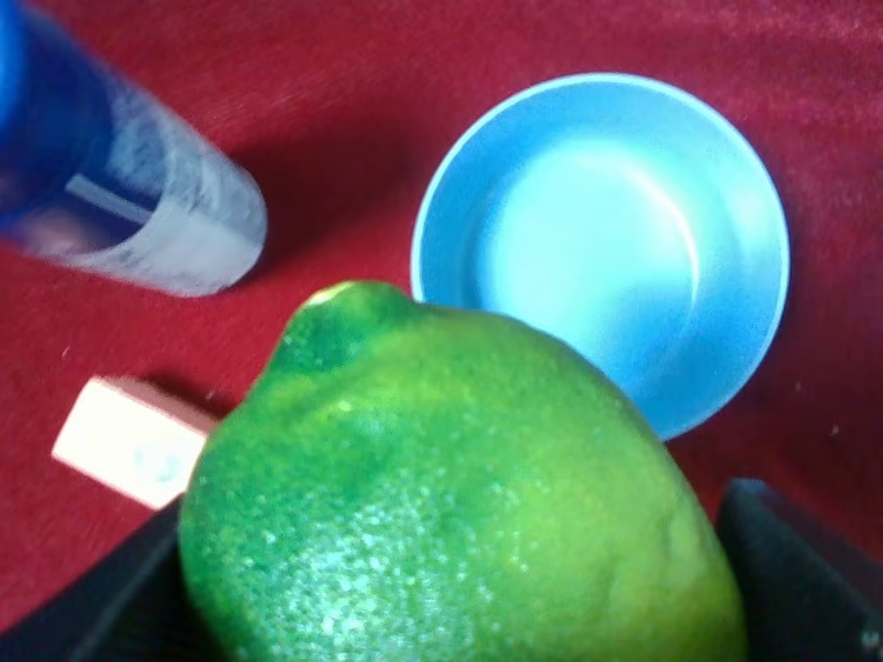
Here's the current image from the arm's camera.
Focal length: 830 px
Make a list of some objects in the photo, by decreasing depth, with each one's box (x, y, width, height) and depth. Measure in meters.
- blue bowl: [411, 73, 378, 367]; 0.300 m
- white block: [51, 378, 167, 131]; 0.275 m
- blue and white can: [0, 0, 266, 297]; 0.181 m

